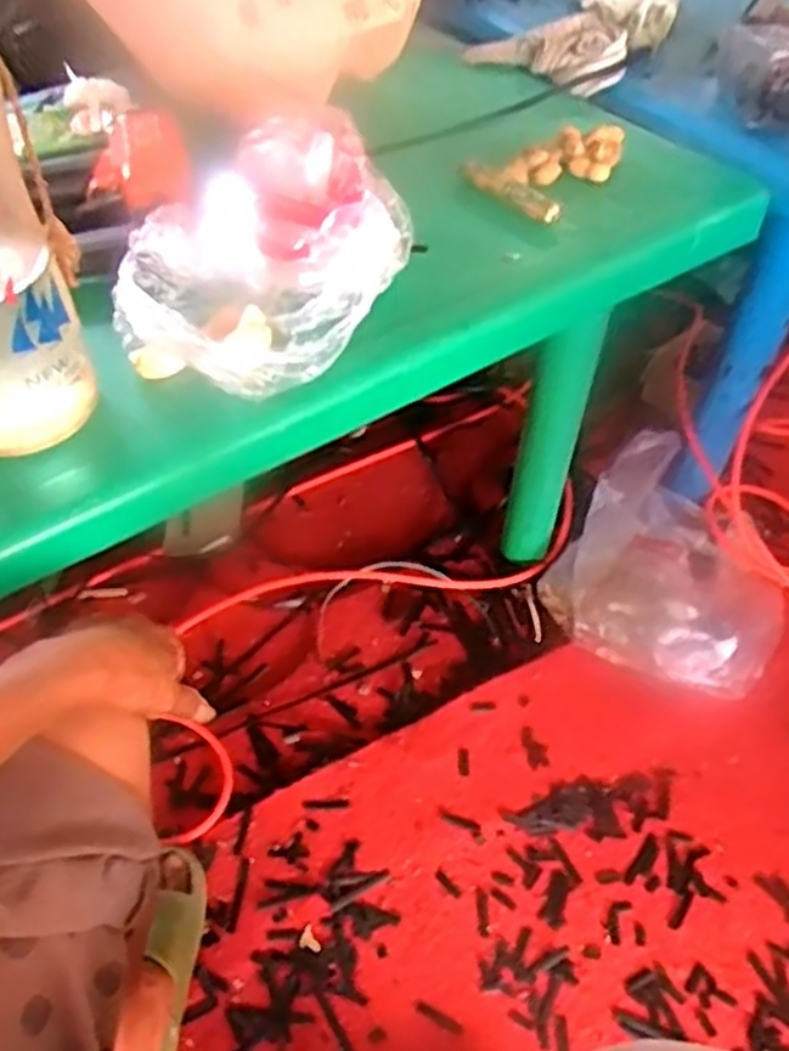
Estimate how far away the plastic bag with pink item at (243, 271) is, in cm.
61.2
